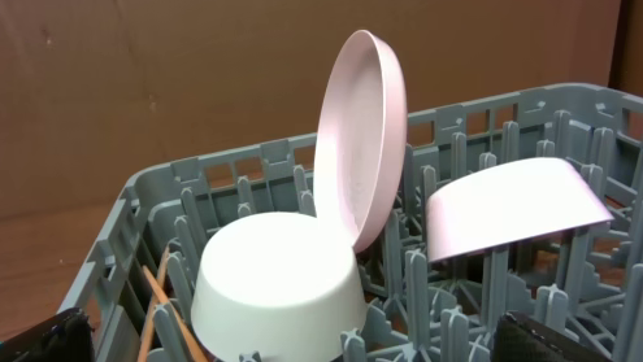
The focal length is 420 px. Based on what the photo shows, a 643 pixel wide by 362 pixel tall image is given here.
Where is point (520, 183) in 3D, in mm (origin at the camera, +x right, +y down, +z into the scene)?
(118, 2, 261)

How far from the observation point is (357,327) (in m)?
0.264

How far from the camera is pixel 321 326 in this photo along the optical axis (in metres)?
0.241

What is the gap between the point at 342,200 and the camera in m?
0.393

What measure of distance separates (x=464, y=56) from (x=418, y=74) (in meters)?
0.067

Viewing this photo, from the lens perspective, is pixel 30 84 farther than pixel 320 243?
Yes

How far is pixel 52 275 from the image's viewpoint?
45.9cm

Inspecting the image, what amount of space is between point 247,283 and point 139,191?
0.221 m

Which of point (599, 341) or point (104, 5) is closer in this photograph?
point (599, 341)

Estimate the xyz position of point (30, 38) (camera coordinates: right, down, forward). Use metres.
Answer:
(-0.376, -0.185, 0.513)

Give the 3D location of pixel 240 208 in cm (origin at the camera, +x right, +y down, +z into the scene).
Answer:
(-7.8, 2.6, 40.4)

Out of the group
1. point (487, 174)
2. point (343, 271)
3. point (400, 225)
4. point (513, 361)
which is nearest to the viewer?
point (513, 361)

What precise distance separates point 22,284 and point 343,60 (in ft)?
1.400

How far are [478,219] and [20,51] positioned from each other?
58.3 centimetres

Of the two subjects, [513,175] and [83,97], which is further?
[83,97]

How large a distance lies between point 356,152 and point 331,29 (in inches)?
9.57

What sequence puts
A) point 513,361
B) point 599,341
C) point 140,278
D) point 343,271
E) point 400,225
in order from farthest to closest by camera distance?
1. point 400,225
2. point 140,278
3. point 599,341
4. point 343,271
5. point 513,361

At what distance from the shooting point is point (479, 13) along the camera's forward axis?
579mm

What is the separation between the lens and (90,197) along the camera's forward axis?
0.613 meters

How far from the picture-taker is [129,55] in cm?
53.9

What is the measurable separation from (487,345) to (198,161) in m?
0.307

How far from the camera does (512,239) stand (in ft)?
0.813

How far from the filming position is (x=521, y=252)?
357mm
